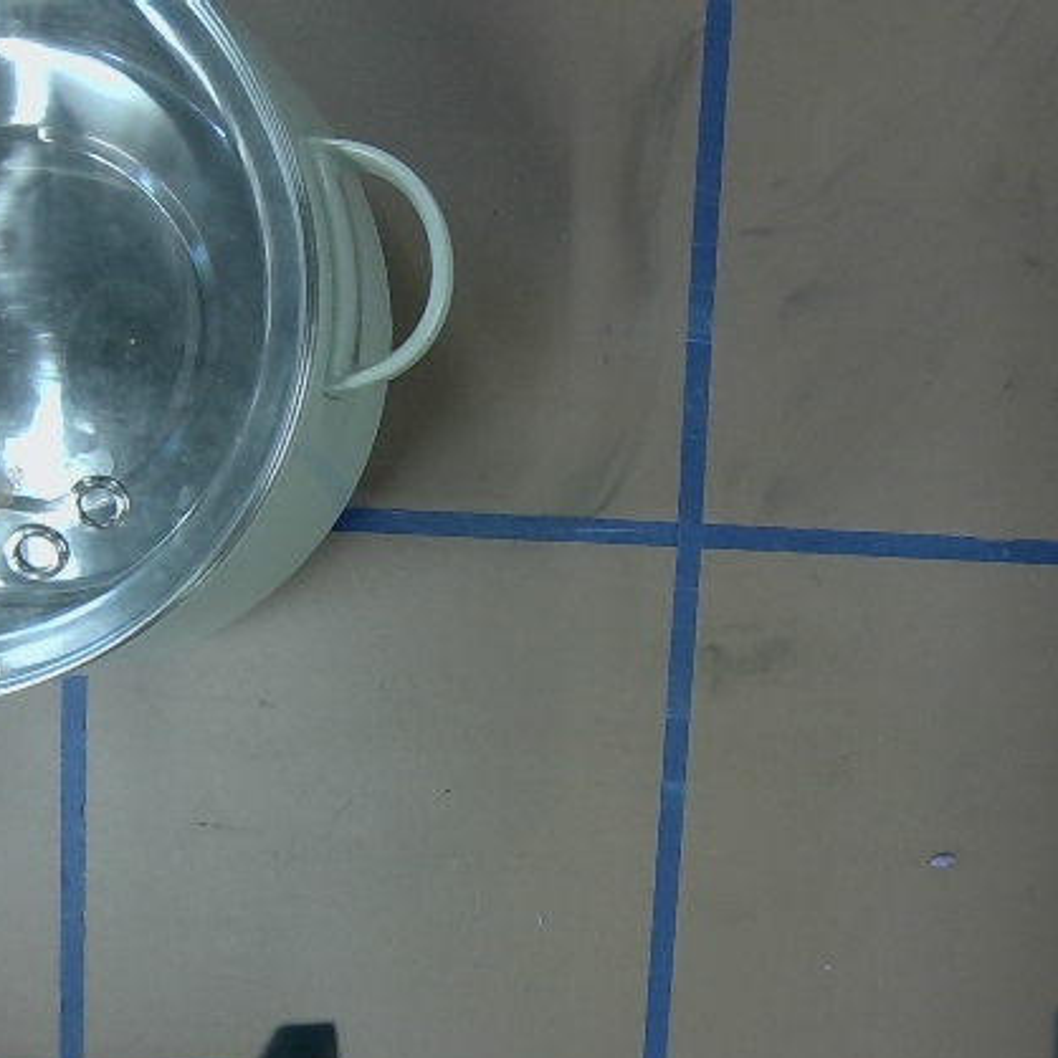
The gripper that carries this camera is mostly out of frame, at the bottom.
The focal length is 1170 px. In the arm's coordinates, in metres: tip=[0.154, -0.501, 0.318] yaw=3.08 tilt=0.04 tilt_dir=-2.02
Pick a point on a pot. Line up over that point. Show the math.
Pot: at (92, 360)
Where the gripper would land: (621, 708)
Offset right in the picture ≈ -0.161 m
Offset up in the picture ≈ 0.125 m
Picture right, in the arm's axes = (cos(yaw), sin(yaw)) = (cos(3.08), sin(3.08)) = (-0.998, 0.062)
Picture up, in the arm's axes = (-sin(yaw), cos(yaw)) = (-0.062, -0.998)
Move = offset right × picture right + offset up × picture up = -0.161 × (-0.998, 0.062) + 0.125 × (-0.062, -0.998) = (0.153, -0.135) m
Target = tip + move = (0.154, -0.501) + (0.153, -0.135) = (0.307, -0.636) m
Length of the move = √(0.153² + (-0.135)²) = 0.204 m
Lined up to begin with (within 0.02 m)? 0.204 ≥ 0.02, so no
